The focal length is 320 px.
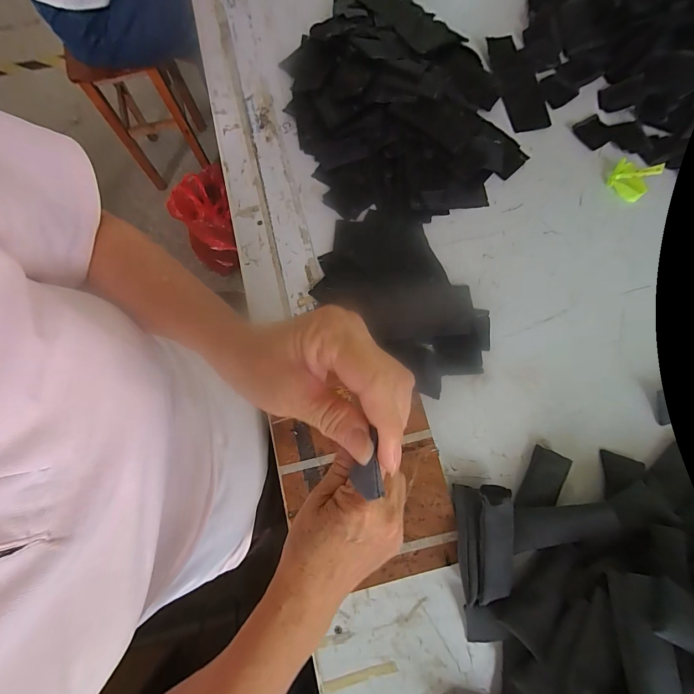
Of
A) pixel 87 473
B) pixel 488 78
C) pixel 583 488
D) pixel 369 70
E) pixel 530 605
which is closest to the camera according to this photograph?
pixel 87 473

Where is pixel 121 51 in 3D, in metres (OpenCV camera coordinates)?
(-0.605, -0.792, 0.857)

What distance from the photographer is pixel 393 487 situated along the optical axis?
0.736 ft

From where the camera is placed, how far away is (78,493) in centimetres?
16.6

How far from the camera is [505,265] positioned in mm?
433

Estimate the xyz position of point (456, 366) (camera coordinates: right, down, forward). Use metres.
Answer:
(0.135, 0.023, 0.393)

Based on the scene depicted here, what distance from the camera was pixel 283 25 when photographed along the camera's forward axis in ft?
1.767

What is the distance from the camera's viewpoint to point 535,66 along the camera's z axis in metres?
0.503

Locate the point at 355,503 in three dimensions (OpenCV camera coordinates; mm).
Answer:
(5, 97, 198)

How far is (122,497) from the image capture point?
7.46 inches

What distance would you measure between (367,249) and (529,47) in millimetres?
447

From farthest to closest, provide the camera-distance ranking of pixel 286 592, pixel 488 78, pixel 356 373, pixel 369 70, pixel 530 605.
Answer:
pixel 488 78 → pixel 369 70 → pixel 530 605 → pixel 286 592 → pixel 356 373

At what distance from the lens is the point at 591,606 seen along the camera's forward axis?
0.959 ft

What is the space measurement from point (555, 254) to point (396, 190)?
233mm

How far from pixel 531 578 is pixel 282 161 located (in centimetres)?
59.5

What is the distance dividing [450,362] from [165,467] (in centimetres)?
31.3

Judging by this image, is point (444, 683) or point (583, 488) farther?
point (583, 488)

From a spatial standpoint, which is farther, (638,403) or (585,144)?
(585,144)

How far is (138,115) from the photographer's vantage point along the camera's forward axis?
4.357ft

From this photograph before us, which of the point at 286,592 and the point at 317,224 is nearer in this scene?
the point at 286,592

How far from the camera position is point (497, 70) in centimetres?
50.5

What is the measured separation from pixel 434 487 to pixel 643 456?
248 millimetres

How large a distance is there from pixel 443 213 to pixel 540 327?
0.653 ft
